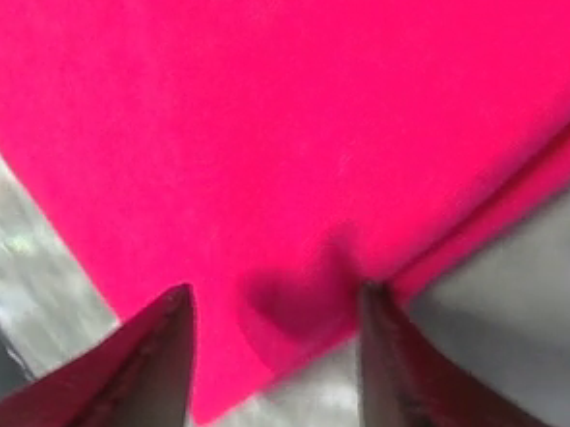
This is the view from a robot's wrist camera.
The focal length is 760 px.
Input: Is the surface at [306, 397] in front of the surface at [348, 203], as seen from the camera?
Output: No.
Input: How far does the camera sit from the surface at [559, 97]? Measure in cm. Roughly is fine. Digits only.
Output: 10
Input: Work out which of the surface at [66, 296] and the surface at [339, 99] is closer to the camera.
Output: surface at [339, 99]
